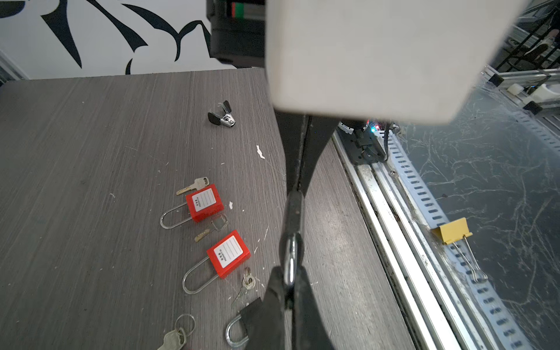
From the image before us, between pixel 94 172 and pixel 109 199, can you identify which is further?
pixel 94 172

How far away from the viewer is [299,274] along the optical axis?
0.08 meters

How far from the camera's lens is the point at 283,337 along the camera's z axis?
62mm

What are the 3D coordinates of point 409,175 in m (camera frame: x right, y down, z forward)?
(0.229, 0.015, 0.368)

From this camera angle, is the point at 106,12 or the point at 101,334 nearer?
the point at 101,334

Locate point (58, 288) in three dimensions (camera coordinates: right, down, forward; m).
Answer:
(-0.287, 0.143, 0.245)

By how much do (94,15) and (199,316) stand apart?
63.0 cm

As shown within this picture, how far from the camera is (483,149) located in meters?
0.41

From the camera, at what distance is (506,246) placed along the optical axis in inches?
11.99

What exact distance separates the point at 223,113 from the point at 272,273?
385 mm

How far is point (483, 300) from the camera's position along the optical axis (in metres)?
0.26

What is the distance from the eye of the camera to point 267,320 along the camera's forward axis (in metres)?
0.06

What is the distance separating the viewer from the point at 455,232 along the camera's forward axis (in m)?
0.30

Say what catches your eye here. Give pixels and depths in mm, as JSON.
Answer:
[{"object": "yellow binder clip", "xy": [451, 230], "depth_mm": 296}]

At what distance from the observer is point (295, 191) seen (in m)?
0.11

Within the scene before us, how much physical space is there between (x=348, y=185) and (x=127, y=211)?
365mm

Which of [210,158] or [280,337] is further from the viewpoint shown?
[210,158]

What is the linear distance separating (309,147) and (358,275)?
0.793ft
